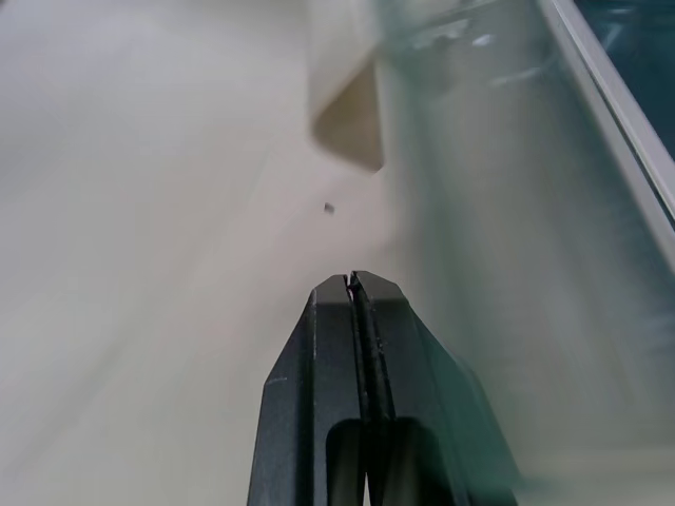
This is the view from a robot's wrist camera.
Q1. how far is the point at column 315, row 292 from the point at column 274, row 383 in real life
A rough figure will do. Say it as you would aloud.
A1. two centimetres

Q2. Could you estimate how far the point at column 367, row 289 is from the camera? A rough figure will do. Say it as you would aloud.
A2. eight centimetres

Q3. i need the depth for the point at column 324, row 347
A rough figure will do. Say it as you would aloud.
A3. seven centimetres

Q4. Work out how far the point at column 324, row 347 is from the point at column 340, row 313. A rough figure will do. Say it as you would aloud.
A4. one centimetre

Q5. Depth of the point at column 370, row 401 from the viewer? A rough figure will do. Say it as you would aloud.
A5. six centimetres

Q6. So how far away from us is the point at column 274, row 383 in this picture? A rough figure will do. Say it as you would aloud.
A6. six centimetres

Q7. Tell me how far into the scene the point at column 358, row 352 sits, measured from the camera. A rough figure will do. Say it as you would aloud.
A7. seven centimetres

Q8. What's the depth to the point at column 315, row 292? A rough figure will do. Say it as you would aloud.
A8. eight centimetres

